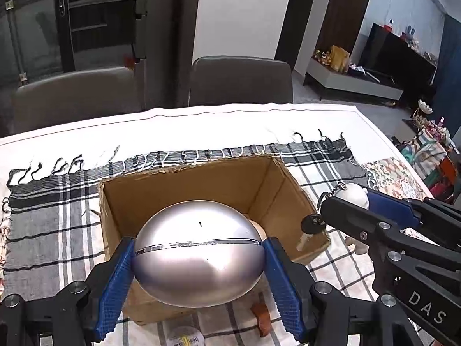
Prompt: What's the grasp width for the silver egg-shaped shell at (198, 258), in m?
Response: about 0.061 meters

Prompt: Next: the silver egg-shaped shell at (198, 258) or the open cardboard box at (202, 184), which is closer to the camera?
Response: the silver egg-shaped shell

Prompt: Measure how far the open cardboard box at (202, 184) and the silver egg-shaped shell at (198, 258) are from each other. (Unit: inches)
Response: about 8.7 inches

